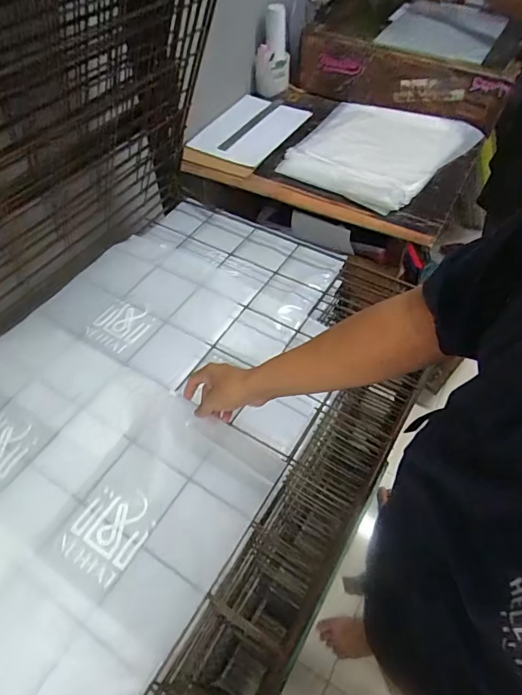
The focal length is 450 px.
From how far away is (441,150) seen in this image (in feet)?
3.716

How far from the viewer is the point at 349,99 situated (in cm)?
129.3

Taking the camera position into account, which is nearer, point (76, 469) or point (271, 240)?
point (76, 469)

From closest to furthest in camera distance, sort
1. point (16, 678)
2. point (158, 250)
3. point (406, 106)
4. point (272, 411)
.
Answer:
point (16, 678) → point (272, 411) → point (158, 250) → point (406, 106)

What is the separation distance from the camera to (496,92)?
3.684 ft

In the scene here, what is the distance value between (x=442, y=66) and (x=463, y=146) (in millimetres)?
203

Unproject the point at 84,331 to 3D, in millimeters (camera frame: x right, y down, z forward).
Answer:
(-297, -27, 758)

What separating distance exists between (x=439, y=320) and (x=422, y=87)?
105.0 cm

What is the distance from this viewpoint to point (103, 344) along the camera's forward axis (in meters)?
0.744

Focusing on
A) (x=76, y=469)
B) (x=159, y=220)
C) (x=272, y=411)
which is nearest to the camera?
(x=76, y=469)

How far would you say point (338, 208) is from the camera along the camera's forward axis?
1040 millimetres

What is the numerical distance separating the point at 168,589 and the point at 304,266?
583mm

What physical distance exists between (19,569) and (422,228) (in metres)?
0.938

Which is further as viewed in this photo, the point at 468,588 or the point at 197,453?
the point at 197,453

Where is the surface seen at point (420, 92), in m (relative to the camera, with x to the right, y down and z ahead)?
(0.419, -0.671, 1.187)

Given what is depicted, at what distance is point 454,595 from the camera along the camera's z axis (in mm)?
380

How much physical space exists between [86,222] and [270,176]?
0.484 m

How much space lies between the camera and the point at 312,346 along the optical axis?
52.5 cm

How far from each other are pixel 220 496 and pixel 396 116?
112.4 centimetres

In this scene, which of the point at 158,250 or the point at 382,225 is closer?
the point at 158,250

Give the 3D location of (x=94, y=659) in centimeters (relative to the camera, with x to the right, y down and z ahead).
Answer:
(-18.1, 34.1, 49.2)

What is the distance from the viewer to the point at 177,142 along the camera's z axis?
87.9 cm

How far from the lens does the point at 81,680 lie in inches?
18.98
